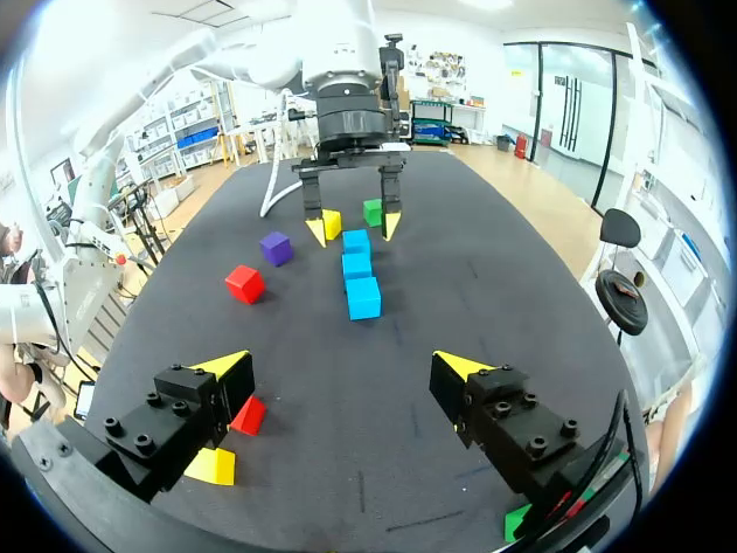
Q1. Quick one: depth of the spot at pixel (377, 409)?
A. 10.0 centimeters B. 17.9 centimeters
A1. B.

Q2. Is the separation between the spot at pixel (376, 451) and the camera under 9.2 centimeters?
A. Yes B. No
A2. B.

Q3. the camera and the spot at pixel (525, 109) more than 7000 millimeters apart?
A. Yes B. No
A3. B.

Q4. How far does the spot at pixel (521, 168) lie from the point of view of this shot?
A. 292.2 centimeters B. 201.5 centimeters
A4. A.

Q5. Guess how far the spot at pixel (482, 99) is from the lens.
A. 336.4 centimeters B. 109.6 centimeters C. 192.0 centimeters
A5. A.

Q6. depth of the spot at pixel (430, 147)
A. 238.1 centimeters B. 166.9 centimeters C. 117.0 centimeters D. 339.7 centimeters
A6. D.

